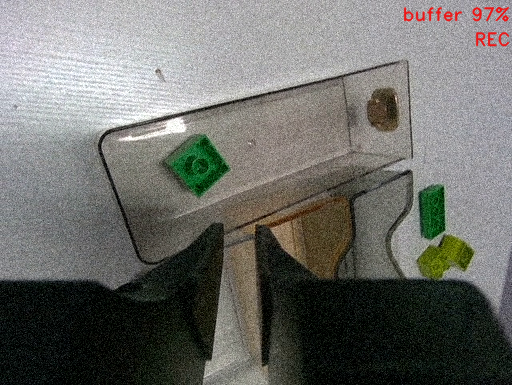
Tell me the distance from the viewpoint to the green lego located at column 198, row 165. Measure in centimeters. 22.2
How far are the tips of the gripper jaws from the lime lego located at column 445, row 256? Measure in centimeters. 36.0
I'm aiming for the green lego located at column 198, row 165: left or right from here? left
